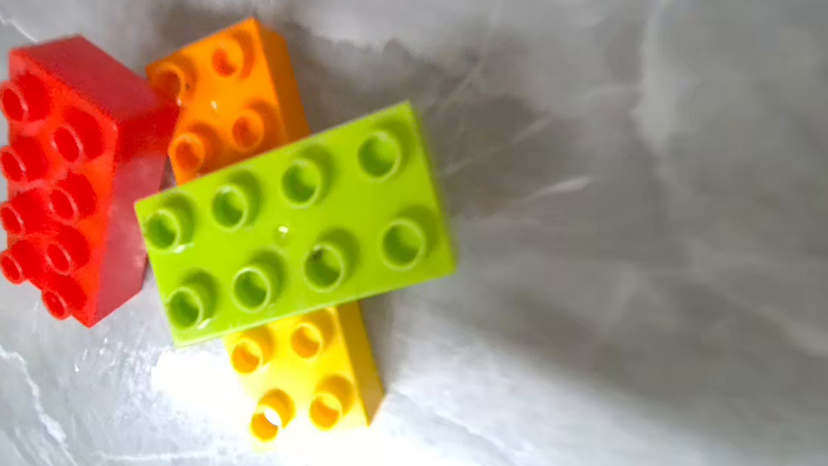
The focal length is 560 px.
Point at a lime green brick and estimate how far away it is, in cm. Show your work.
Location: (315, 225)
Endpoints: (154, 268), (436, 185)
Size in the image = √((436 − 154)² + (268 − 185)²) = 294 px
Real size ≈ 6.4 cm
Depth = focal length × real size / size in the image = 560 × 6.4 / 294 = 12.2 cm
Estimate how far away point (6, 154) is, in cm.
13.4
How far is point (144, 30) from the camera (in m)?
0.16
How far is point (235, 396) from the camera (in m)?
0.17
